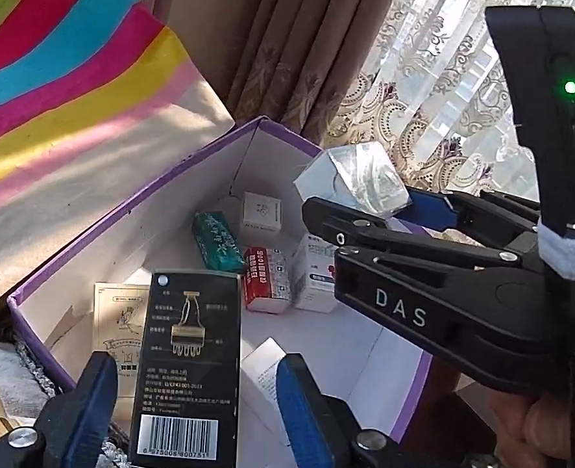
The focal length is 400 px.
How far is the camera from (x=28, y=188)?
9.35 inches

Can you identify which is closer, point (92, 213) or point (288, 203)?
point (92, 213)

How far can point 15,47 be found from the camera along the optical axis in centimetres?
32.8

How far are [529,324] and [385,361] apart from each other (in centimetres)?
29.0

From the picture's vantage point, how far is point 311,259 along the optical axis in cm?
39.4

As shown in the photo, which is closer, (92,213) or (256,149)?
(92,213)

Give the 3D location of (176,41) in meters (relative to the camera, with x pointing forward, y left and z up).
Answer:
(0.370, 0.105, 0.201)

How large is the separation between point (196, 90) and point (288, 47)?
2.067 ft

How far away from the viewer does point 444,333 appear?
104 millimetres

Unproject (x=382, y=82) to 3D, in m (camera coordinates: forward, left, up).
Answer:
(1.022, -0.274, 0.405)

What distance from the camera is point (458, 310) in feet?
0.327

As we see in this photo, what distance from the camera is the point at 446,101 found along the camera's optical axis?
922 mm

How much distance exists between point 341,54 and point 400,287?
0.904 m

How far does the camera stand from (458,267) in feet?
0.382

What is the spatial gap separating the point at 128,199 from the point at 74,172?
0.049 meters

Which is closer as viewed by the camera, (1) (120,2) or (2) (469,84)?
(1) (120,2)

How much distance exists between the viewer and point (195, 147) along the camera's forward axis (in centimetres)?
33.1

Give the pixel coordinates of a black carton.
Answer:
(192, 373)
